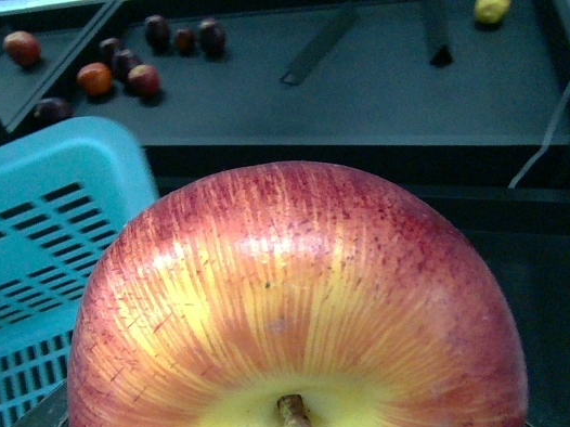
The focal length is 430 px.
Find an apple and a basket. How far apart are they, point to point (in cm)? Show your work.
Apple: at (296, 349), depth ≈ 5.9 cm
Basket: at (9, 228), depth ≈ 26.8 cm
Gap in the image plane ≈ 16.0 cm
Depth gap = 26.8 - 5.9 = 20.9 cm
Straight-line distance = √(gap in the image plane² + depth gap²) = √(16.0² + 20.9²) = 26.3 cm
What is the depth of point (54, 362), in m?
0.380
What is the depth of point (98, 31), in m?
1.186
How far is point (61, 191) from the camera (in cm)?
26.4
